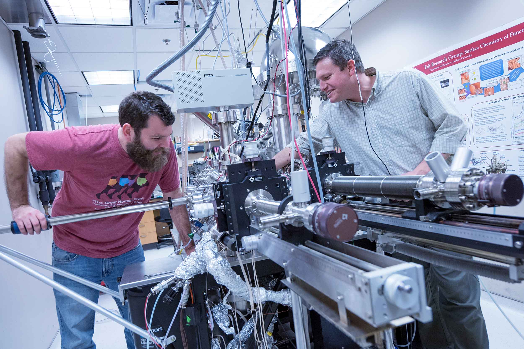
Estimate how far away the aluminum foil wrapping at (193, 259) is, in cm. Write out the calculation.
Edges: (210, 235), (176, 277)
Real size ≈ 19.5 cm
Size in the image = sqrt((210 - 176)^2 + (277 - 235)^2) = 54 px
Focal length ≈ 320 px
Depth = focal length * real size / size in the image = 320 * 19.5 / 54 = 115.6 cm
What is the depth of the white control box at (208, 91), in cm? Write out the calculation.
Edges: (173, 92), (252, 88)
Real size ≈ 30.7 cm
Size in the image = sqrt((252 - 173)^2 + (92 - 88)^2) = 79 px
Depth = focal length * real size / size in the image = 320 * 30.7 / 79 = 124.4 cm
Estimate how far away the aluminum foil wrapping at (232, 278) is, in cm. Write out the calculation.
Edges: (200, 241), (289, 305)
Real size ≈ 38.9 cm
Size in the image = sqrt((289 - 200)^2 + (305 - 241)^2) = 110 px
Depth = focal length * real size / size in the image = 320 * 38.9 / 110 = 113.2 cm
